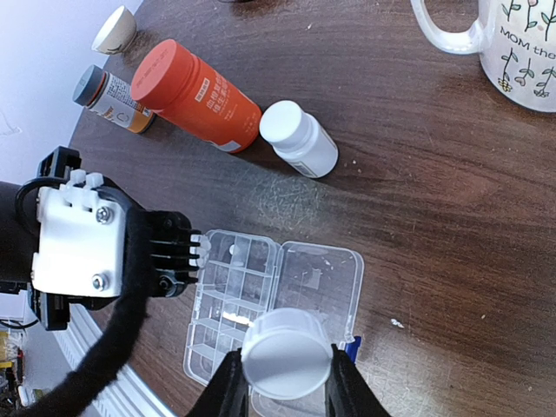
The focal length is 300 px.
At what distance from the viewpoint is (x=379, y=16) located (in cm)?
22.0

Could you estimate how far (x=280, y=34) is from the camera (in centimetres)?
27.6

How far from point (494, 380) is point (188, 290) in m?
0.25

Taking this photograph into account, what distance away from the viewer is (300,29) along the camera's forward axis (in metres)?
0.26

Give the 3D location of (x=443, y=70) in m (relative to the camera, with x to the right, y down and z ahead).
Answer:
(0.120, -0.101, 0.182)

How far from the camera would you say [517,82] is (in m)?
0.13

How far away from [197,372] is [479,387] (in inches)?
8.75

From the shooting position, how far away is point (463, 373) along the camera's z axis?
13.3cm

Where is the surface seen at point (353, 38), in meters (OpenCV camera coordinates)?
(0.063, -0.149, 0.229)

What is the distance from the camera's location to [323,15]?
0.25 meters

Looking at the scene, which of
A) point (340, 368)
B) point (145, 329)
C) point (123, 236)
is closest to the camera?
point (340, 368)

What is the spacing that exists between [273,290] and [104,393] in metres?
0.31

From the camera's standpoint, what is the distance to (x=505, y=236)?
14.1 centimetres

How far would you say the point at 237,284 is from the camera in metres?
0.23

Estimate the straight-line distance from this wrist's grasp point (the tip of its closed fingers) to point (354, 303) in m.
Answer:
0.10

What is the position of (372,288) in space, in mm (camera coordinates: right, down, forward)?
(57, 52, 177)

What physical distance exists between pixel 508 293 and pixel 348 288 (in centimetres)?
10.3

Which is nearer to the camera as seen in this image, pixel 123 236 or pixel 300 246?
pixel 123 236

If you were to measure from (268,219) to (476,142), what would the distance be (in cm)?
16.1

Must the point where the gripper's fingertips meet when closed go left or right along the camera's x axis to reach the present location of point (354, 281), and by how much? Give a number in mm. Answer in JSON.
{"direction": "right", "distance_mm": 45}

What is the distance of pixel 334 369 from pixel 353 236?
0.12 meters

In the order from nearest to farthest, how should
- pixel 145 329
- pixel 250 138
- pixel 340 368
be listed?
1. pixel 340 368
2. pixel 250 138
3. pixel 145 329

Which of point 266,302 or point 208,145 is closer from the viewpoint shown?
point 266,302

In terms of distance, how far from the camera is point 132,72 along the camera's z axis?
1.481 ft

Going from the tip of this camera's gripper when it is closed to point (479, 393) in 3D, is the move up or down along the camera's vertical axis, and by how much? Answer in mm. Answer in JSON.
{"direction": "down", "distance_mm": 58}

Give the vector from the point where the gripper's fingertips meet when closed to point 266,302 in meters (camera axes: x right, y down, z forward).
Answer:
(-0.014, 0.017, 0.119)

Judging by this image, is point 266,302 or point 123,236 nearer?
point 123,236
